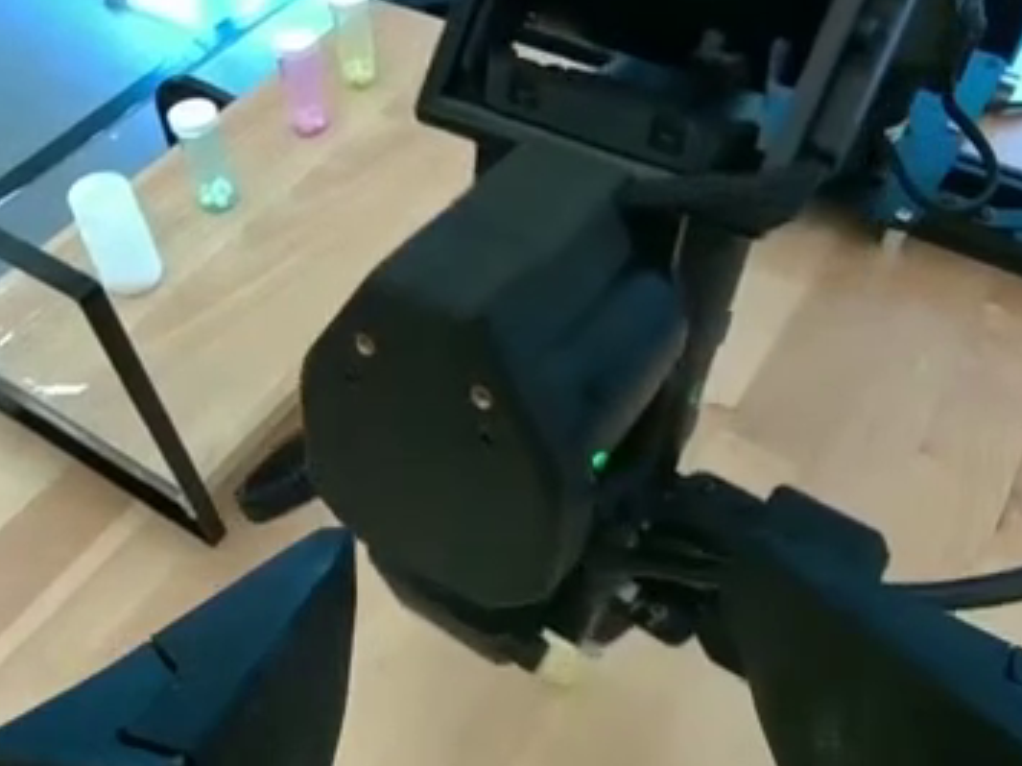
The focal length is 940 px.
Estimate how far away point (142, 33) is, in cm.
236.2
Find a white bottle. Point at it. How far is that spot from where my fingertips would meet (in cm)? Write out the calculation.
Where the fingertips would meet: at (544, 586), depth ≈ 11.0 cm
White bottle: at (107, 211), depth ≈ 47.7 cm
Ahead = object depth - fingertip depth = 47.7 - 11.0 = 36.7 cm
Right of the fingertips ≈ -19.0 cm
Down from the fingertips ≈ -12.7 cm
Total distance = sqrt(ahead^2 + right^2 + down^2) = sqrt(36.7^2 + (-19.0)^2 + (-12.7)^2) = 43.2 cm
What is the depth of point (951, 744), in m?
0.066
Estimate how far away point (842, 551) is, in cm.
26.8
